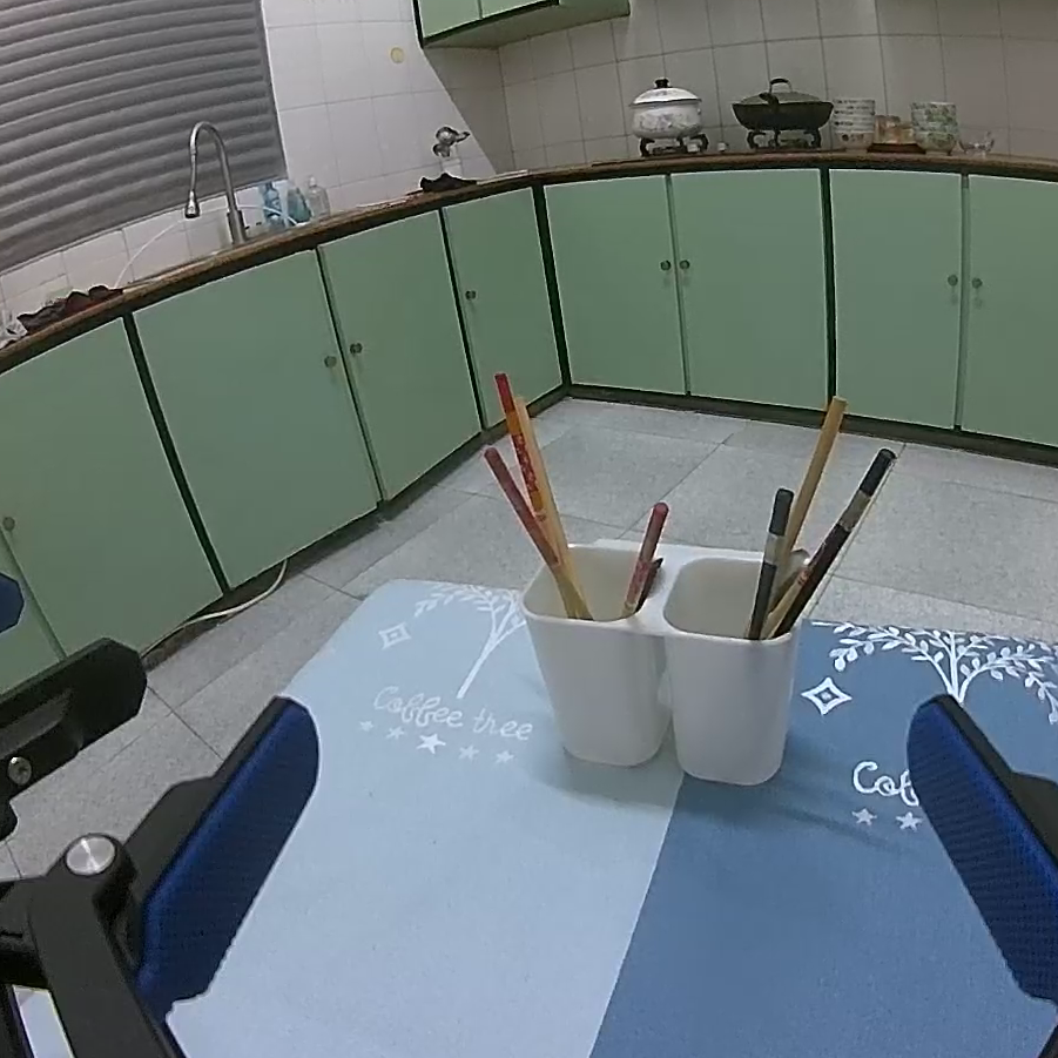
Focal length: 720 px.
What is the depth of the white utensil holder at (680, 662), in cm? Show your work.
True size ≈ 14.2 cm
Edges: (536, 652), (793, 672)
Size in the image = sqrt((793 - 536)^2 + (672 - 652)^2) = 258 px
Depth = focal length * true size / size in the image = 720 * 14.2 / 258 = 39.6 cm
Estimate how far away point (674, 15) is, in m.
2.110
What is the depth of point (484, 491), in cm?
195.0
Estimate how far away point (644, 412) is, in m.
2.303
